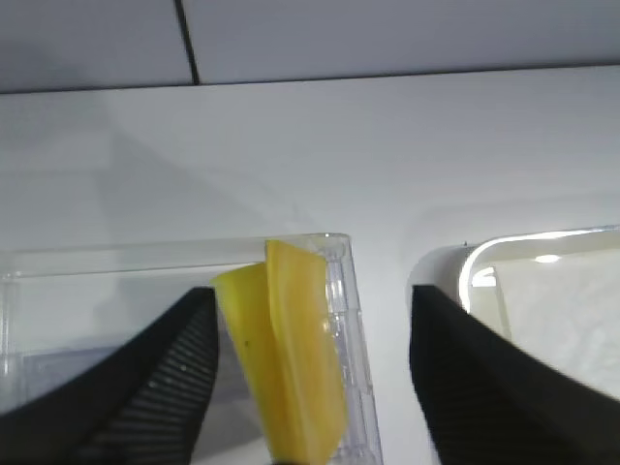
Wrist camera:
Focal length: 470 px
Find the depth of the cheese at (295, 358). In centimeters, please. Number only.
18.5

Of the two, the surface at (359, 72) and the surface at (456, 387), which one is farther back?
surface at (359, 72)

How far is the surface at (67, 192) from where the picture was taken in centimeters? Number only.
25.9

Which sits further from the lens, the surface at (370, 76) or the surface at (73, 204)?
surface at (370, 76)

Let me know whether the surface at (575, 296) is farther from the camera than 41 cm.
No.

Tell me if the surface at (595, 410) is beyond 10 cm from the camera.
No.

